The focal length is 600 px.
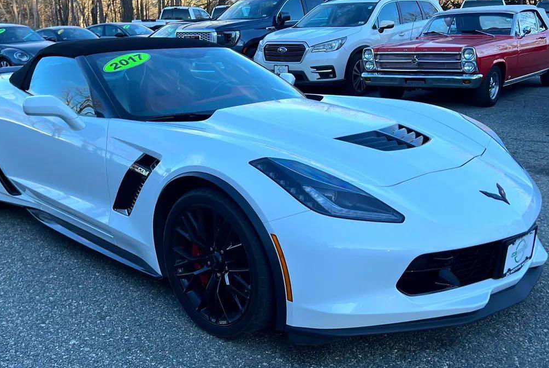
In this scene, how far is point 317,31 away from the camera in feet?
33.8

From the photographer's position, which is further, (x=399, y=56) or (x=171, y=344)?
(x=399, y=56)

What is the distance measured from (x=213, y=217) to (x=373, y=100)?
1.91 m

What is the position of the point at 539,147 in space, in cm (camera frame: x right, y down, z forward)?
(282, -39, 648)

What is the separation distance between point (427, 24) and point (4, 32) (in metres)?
10.6

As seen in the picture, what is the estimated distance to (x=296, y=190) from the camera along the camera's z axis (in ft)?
7.89

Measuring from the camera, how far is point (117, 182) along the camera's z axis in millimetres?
3046

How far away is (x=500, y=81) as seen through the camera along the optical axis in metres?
9.27

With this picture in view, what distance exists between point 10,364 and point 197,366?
0.81 metres

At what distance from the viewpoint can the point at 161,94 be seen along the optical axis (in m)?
3.37

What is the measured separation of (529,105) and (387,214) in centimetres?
776

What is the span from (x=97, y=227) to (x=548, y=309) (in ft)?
7.75

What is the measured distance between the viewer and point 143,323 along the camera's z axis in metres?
2.89

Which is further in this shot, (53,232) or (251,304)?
(53,232)

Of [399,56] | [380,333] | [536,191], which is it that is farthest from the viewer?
[399,56]

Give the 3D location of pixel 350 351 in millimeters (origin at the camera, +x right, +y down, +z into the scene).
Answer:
(333, 733, 2637)

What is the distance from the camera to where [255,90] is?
3728mm

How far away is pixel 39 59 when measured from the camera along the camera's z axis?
4.02m

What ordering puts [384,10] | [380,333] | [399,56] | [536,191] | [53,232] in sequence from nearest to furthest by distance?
1. [380,333]
2. [536,191]
3. [53,232]
4. [399,56]
5. [384,10]

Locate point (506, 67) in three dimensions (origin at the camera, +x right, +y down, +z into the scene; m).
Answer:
(3.52, -1.78, 9.22)

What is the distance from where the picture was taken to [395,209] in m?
2.38

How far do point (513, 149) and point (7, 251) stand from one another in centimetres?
506
